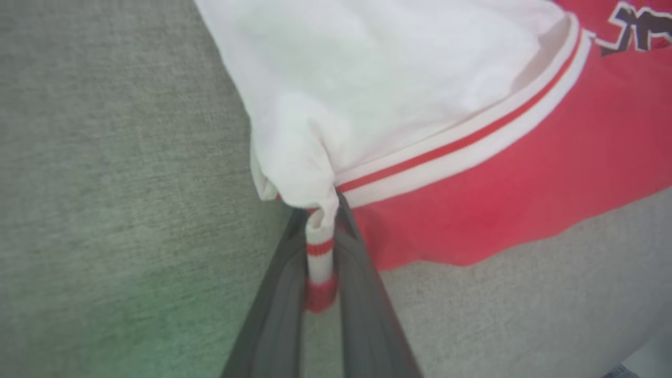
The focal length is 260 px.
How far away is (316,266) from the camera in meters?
0.074

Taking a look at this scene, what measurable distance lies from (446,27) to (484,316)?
133mm

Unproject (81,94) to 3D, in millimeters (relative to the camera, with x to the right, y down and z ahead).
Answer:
(-78, -27, 77)

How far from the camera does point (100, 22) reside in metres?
0.078

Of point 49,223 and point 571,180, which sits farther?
point 571,180

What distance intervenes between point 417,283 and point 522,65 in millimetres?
104

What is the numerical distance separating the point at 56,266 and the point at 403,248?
11.7 cm

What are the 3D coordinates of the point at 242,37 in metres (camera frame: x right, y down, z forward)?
(-0.031, -0.048, 0.086)

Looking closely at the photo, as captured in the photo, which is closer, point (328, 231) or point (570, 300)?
point (328, 231)

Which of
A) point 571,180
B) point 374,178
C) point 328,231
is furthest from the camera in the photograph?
point 571,180

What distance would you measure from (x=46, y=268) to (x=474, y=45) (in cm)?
16.7

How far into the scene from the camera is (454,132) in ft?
0.337

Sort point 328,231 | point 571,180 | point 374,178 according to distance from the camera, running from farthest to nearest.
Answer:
point 571,180, point 374,178, point 328,231

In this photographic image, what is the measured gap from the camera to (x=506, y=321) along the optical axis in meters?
0.130

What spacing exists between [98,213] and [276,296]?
6.5 cm

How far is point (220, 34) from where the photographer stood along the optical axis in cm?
8.6

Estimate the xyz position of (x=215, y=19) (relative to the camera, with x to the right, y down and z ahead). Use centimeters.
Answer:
(-4.0, -5.4, 8.5)

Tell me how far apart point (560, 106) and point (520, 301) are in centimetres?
10.0

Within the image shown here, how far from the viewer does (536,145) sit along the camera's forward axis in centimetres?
12.0

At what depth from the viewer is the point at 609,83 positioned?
129 mm

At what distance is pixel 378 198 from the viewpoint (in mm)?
99

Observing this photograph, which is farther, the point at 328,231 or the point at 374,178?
the point at 374,178

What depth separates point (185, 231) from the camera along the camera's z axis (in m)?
0.085
